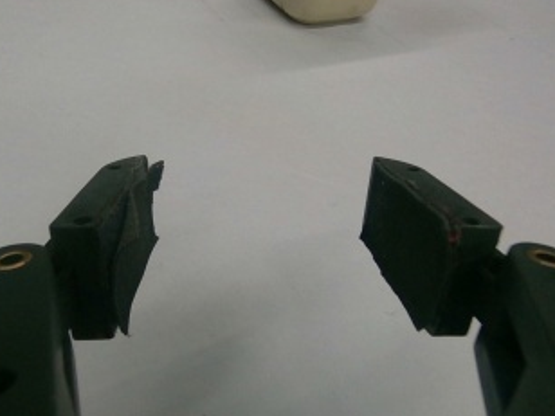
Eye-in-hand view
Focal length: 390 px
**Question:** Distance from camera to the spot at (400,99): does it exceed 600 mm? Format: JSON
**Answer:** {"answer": false}

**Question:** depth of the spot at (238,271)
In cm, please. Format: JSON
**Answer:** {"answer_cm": 15.2}

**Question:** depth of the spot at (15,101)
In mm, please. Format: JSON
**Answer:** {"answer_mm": 189}

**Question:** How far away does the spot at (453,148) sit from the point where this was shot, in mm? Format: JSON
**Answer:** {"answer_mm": 232}

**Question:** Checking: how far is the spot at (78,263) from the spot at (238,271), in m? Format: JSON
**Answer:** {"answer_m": 0.084}

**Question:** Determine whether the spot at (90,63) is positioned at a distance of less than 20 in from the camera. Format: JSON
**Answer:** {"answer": true}

